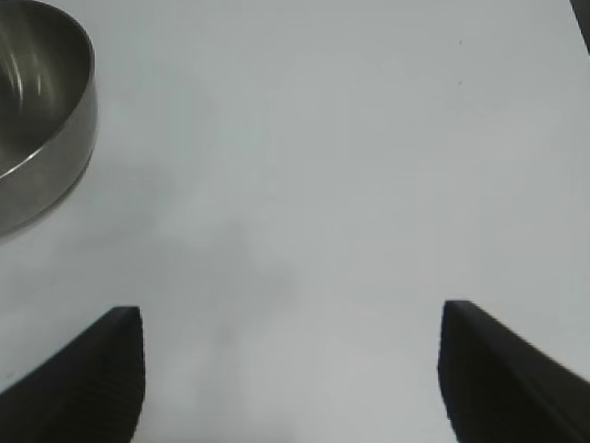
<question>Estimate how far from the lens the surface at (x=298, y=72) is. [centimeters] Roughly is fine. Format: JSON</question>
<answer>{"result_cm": 45}</answer>
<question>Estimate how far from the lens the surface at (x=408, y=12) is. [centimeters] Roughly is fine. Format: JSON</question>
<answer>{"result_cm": 50}</answer>
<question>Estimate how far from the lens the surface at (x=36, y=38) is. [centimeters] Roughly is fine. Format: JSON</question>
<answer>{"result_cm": 39}</answer>
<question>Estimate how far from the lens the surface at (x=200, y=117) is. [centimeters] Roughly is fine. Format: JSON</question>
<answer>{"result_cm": 43}</answer>
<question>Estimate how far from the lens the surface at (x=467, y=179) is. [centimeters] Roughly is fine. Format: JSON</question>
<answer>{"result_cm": 38}</answer>
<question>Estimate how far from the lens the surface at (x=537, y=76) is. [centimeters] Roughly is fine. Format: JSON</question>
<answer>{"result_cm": 44}</answer>
